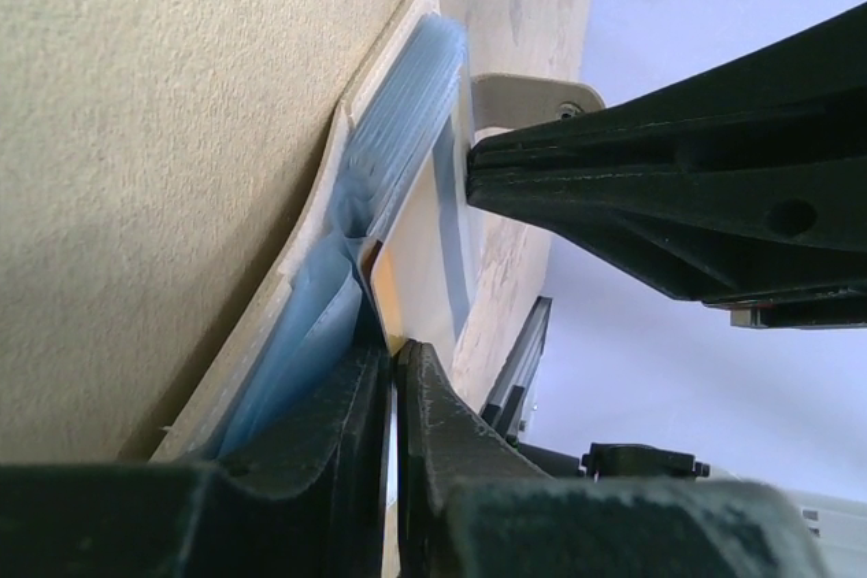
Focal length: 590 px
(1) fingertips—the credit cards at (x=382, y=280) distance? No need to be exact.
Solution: The credit cards at (x=382, y=280) sits 0.02 metres from the gripper's fingertips.
